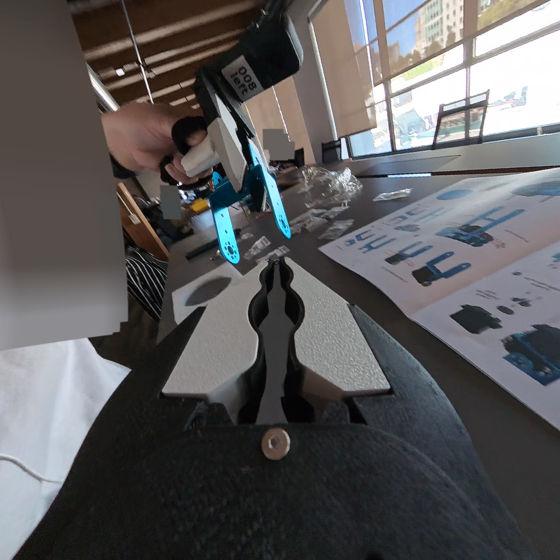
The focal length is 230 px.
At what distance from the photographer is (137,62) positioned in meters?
3.814

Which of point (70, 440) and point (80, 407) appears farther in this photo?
point (80, 407)

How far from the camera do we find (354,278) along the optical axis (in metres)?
0.281

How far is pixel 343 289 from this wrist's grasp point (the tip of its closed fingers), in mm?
143

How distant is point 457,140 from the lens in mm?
2540

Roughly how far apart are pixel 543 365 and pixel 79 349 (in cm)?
37.0

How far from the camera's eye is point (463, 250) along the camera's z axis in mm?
234

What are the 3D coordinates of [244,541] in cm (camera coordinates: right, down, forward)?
(-0.6, 4.3, 3.8)

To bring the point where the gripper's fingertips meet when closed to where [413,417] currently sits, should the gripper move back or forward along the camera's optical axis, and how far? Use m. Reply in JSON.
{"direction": "back", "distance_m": 0.095}

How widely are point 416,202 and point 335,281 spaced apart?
232 mm

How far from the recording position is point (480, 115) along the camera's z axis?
6.734ft

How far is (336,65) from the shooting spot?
13.548ft

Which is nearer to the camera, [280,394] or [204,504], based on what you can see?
[204,504]

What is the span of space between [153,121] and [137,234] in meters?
3.558

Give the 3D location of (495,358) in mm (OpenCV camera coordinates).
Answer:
(139, 51, 152)

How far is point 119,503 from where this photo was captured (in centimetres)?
4.2

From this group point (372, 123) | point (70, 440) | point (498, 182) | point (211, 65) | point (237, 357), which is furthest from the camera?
point (372, 123)

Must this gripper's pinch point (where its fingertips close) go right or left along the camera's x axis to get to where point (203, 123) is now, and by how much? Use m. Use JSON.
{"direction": "left", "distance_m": 0.068}

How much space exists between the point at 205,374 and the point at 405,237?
30.7cm

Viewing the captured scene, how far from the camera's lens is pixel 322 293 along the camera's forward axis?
4.00 inches

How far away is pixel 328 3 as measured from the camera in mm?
3659

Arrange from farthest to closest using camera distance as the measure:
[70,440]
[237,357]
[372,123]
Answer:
[372,123]
[70,440]
[237,357]

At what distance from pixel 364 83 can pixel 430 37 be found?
1.130 meters

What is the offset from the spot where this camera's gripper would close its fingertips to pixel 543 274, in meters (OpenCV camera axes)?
(0.213, 0.008, 0.035)

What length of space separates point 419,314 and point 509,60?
156.70 inches

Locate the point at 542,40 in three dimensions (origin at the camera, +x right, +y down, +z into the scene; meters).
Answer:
(2.490, -2.274, 2.227)

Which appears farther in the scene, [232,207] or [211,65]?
[232,207]
